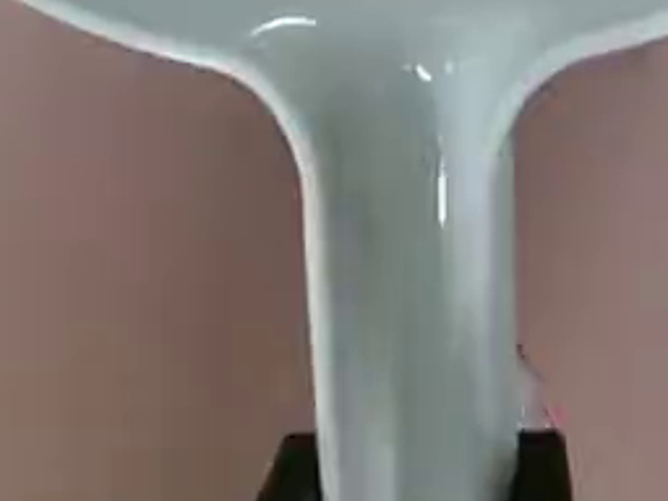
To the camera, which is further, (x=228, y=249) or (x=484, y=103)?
(x=228, y=249)

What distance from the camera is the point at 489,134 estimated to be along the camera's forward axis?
0.480ft

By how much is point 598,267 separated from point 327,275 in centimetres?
24.5

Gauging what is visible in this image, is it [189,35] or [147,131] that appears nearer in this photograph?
[189,35]

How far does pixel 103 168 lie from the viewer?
1.278ft

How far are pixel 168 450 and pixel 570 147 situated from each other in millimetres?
221

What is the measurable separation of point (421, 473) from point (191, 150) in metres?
0.249

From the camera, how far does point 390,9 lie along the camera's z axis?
6.49 inches

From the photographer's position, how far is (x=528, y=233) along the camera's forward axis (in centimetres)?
37.0

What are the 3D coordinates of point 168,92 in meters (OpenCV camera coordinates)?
(-0.058, -0.057, 0.368)

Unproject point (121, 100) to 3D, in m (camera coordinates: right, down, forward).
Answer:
(-0.075, -0.055, 0.373)

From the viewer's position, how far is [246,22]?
0.531ft

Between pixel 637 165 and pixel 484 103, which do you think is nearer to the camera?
pixel 484 103

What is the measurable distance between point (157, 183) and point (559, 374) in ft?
0.561

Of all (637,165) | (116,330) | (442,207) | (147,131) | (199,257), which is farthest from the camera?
(116,330)

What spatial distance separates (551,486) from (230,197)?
0.268 metres

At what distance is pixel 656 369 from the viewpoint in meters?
0.391

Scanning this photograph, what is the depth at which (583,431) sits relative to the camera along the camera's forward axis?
41.2cm

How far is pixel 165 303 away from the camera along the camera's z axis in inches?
16.42

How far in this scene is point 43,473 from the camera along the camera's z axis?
477mm

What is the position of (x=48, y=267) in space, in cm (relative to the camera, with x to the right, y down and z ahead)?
(-10.9, 0.5, 41.8)

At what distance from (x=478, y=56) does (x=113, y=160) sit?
0.257 metres

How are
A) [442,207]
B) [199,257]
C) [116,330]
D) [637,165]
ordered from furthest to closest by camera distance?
[116,330]
[199,257]
[637,165]
[442,207]
